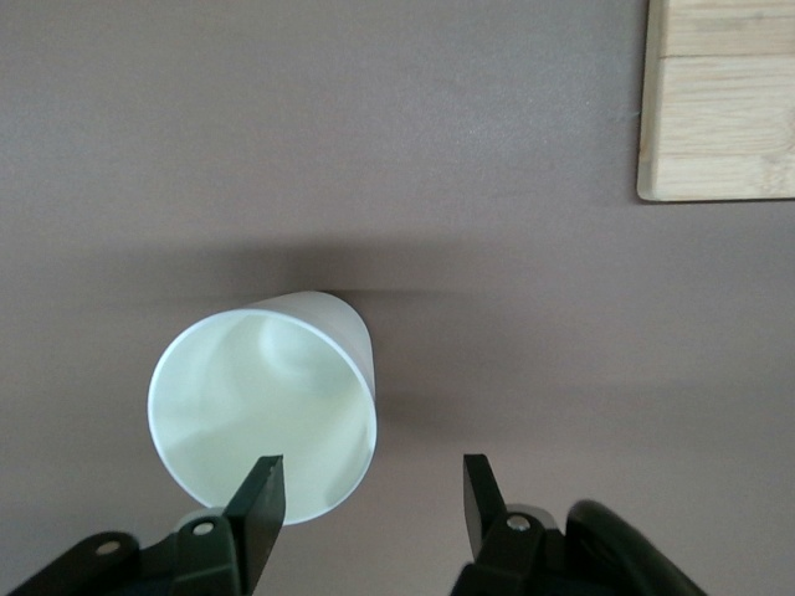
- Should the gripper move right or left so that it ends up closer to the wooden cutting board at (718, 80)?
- Right.
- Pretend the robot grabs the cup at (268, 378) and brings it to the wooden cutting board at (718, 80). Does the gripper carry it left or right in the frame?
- Right.
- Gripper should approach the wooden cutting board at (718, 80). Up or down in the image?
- Up.
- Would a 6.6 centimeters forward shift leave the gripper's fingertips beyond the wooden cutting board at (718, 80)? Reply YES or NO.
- YES.
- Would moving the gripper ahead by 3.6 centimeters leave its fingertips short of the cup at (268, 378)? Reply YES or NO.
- YES.
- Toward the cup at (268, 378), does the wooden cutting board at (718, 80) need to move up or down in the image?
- Down.
